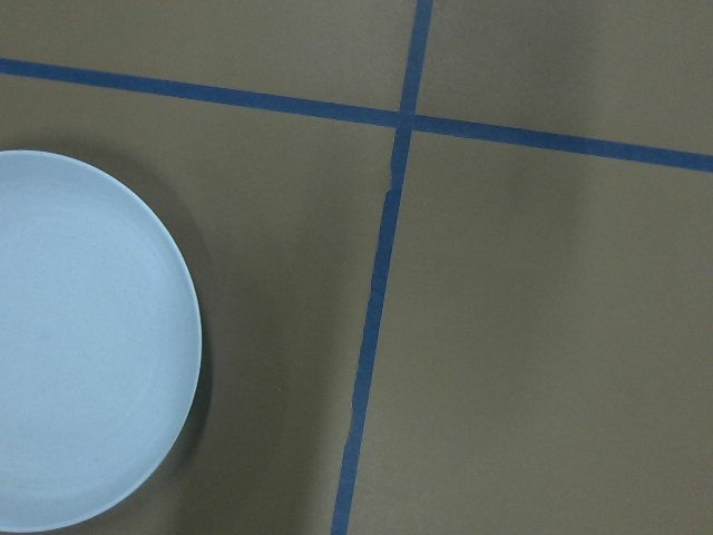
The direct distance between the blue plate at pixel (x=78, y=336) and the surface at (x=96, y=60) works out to 17.9 cm.
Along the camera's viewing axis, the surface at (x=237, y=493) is 32.7 cm out.
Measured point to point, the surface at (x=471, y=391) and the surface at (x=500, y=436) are 3.2 cm apart.
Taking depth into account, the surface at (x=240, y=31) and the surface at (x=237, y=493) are 29.4 cm apart.
